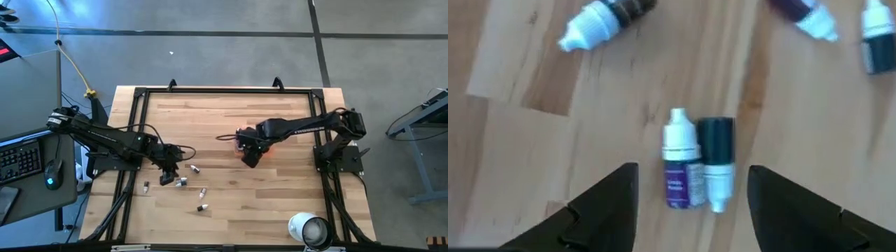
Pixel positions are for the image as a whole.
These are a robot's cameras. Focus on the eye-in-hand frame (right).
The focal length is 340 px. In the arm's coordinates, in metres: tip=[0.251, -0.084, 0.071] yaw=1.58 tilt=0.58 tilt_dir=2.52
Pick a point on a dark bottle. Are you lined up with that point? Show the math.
Dark bottle: at (716, 158)
Where the gripper would land: (639, 174)
Error right in the image: about 0.034 m
Error up in the image: about 0.009 m
Image right, in the arm's axes = (cos(yaw), sin(yaw)) = (cos(1.58), sin(1.58)) = (-0.009, 1.000)
Image up, in the arm's axes = (-sin(yaw), cos(yaw)) = (-1.000, -0.009)
Move = error right * image right + error up * image up = 0.034 * (-0.009, 1.000) + 0.009 * (-1.000, -0.009) = (-0.009, 0.034) m
New position = tip + move = (0.251, -0.084) + (-0.009, 0.034) = (0.242, -0.050) m
Distance to move = sqrt((-0.009)^2 + 0.034^2) = 0.035 m
Lined up (within 0.02 m)? 0.035 >= 0.02, so no
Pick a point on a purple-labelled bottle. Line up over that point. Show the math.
Purple-labelled bottle: at (680, 159)
Where the gripper would land: (639, 174)
Error right in the image: about 0.015 m
Error up in the image: about 0.008 m
Image right, in the arm's axes = (cos(yaw), sin(yaw)) = (cos(1.58), sin(1.58)) = (-0.009, 1.000)
Image up, in the arm's axes = (-sin(yaw), cos(yaw)) = (-1.000, -0.009)
Move = error right * image right + error up * image up = 0.015 * (-0.009, 1.000) + 0.008 * (-1.000, -0.009) = (-0.008, 0.015) m
New position = tip + move = (0.251, -0.084) + (-0.008, 0.015) = (0.243, -0.069) m
Distance to move = sqrt((-0.008)^2 + 0.015^2) = 0.017 m
Lined up before the move (within 0.02 m)? 0.017 < 0.02, so yes
